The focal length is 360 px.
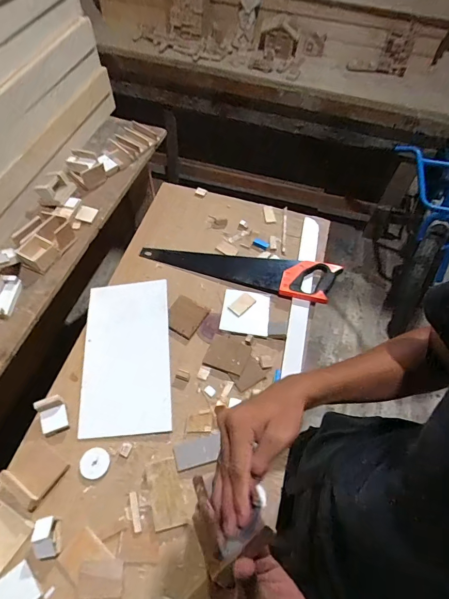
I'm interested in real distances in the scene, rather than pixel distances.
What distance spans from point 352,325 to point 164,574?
137.0 centimetres

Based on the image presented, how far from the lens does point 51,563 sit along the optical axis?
0.622 metres

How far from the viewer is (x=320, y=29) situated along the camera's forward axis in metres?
1.744

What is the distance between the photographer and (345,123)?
1491mm

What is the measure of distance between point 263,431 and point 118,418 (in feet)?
1.620

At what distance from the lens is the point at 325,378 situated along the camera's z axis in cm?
43.1

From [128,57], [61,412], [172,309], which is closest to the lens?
[61,412]

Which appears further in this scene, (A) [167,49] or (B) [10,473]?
(A) [167,49]

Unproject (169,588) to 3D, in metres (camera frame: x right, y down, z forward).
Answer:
(-0.094, 0.494, 0.617)

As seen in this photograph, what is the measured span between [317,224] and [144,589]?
909 mm

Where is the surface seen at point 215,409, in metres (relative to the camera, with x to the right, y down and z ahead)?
(-0.018, 0.232, 0.758)

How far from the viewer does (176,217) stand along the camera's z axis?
1022mm

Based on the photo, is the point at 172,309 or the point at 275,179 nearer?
the point at 172,309

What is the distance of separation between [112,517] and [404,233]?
1930 mm

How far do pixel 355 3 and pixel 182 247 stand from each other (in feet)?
4.309

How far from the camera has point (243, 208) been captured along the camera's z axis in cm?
102.3

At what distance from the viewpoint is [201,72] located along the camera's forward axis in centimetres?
163.6

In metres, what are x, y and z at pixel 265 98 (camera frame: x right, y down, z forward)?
(0.176, -0.873, 1.568)

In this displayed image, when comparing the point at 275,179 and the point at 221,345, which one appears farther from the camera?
the point at 275,179

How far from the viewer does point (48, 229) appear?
972mm

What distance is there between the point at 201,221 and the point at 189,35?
137.0cm

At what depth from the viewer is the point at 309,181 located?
78.37 inches

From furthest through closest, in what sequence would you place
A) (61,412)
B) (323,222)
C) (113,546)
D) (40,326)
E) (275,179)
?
(275,179)
(40,326)
(323,222)
(61,412)
(113,546)
